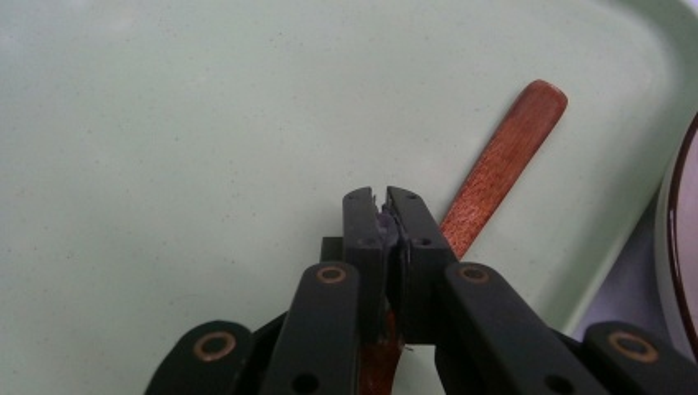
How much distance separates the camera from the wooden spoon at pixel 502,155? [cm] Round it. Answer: around 12 cm
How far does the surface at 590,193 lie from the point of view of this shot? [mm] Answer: around 123 mm
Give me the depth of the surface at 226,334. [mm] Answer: around 57 mm
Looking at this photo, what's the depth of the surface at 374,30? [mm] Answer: around 148 mm
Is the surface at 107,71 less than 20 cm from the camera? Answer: yes
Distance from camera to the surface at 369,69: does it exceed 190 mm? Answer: no
